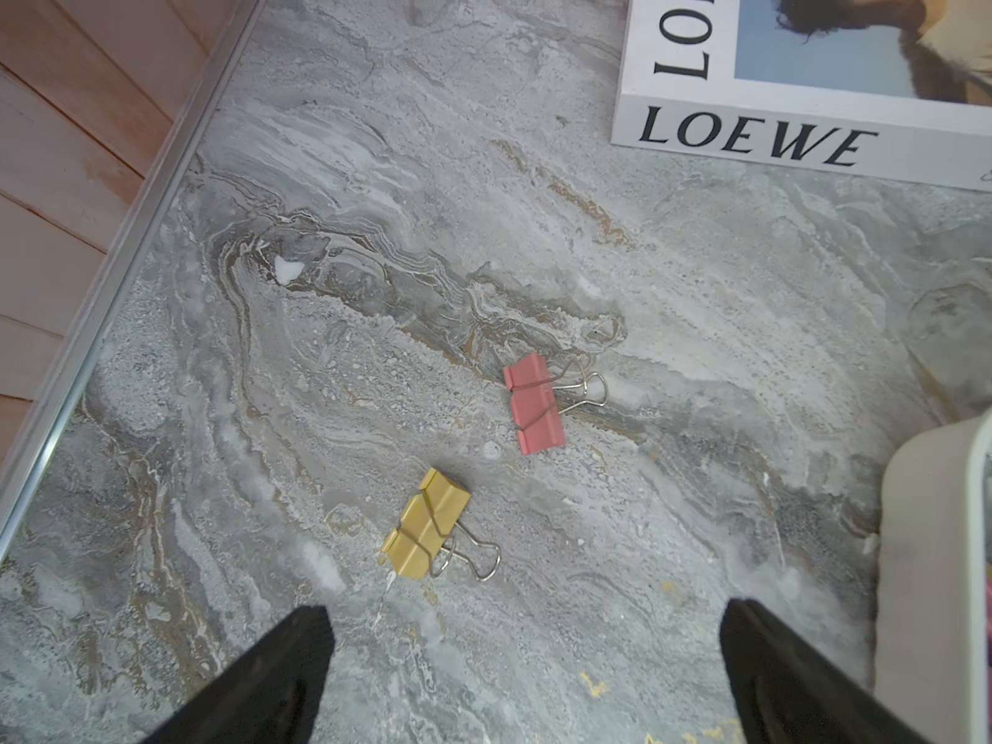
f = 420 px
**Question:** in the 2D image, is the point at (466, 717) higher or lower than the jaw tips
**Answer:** lower

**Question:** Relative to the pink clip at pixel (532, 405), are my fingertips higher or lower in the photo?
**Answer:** lower

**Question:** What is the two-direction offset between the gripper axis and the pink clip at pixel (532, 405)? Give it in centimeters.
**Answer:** right 0.4 cm; down 3.1 cm

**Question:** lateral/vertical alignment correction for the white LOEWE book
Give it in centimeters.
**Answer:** right 19.3 cm; up 9.5 cm

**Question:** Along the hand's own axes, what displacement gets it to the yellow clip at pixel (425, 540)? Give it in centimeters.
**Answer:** left 5.2 cm; down 8.0 cm; forward 9.8 cm

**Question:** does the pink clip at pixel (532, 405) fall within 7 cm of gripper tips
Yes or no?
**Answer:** no

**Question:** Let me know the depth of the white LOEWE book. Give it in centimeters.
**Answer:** 25.2 cm

